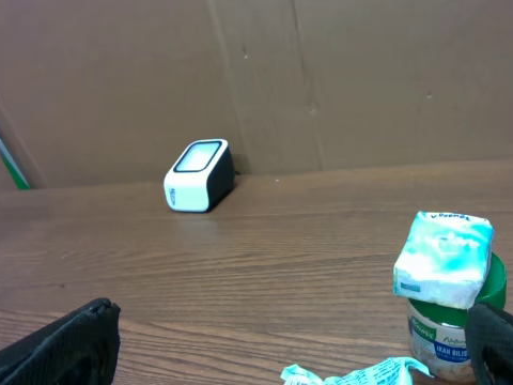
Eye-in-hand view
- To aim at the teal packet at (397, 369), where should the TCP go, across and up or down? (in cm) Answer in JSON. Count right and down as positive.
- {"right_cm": 5.8, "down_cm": 11.5}
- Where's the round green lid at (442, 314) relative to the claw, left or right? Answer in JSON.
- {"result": "right"}
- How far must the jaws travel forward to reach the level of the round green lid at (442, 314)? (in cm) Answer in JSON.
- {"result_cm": 9.1}
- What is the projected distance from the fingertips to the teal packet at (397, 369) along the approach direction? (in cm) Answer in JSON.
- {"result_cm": 7.5}
